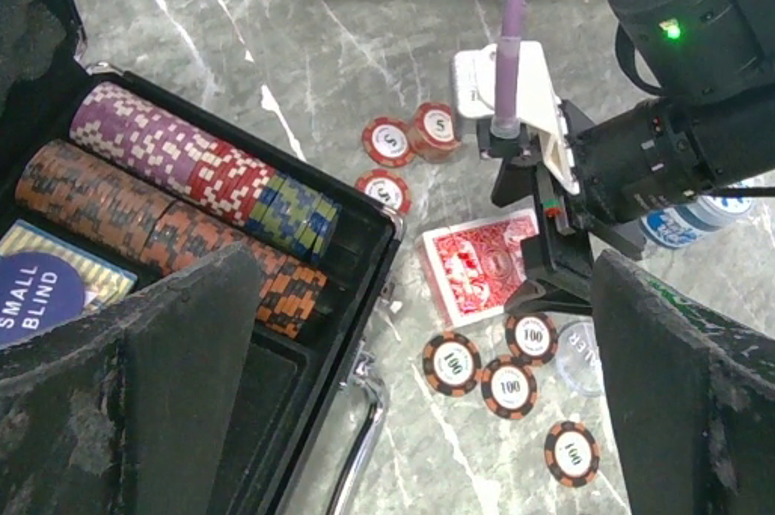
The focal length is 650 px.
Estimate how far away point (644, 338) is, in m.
0.11
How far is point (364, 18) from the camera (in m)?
0.51
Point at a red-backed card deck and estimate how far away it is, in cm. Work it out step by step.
Location: (471, 252)
Edge pixels: (473, 220), (496, 315)
Apparent size = √((496 − 473)² + (315 − 220)²) = 98 px
True size ≈ 6.5 cm
Distance = focal length × true size / apparent size = 650 × 6.5 / 98 = 43.1 cm
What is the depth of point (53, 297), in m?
0.31
